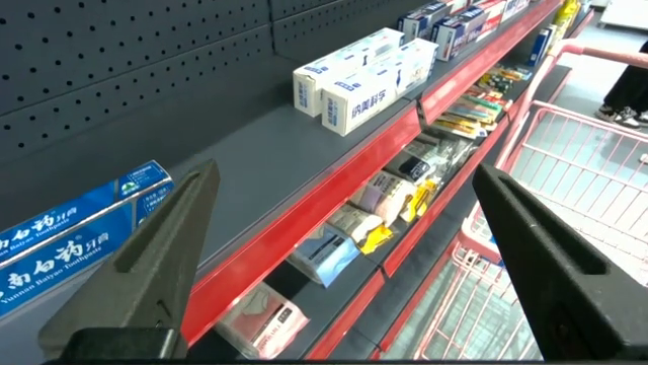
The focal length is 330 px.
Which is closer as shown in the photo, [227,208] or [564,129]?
[227,208]

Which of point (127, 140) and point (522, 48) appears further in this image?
point (522, 48)

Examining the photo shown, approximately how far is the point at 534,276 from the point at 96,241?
30.3 cm

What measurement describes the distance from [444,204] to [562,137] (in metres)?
1.522

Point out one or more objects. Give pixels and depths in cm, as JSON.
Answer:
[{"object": "blue box", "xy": [70, 238], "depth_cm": 25.4}, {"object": "grey shelf", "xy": [253, 161], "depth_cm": 37.2}]

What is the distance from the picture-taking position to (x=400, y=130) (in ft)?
1.469

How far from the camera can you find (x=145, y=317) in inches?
2.95

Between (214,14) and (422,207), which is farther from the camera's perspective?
(422,207)

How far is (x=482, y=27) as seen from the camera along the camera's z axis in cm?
63.0

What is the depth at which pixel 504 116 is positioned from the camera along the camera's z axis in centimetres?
119.9

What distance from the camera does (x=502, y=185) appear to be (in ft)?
0.373

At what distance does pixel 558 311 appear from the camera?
3.26 inches

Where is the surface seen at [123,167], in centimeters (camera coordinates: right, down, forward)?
(-23.0, -2.3, 37.9)

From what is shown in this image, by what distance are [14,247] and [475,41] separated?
2.353ft

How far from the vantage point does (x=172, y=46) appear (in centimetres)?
48.1

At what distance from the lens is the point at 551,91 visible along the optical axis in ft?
6.639

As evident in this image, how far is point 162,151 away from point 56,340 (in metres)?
0.371

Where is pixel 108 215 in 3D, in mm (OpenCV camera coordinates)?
(-174, 22, 266)
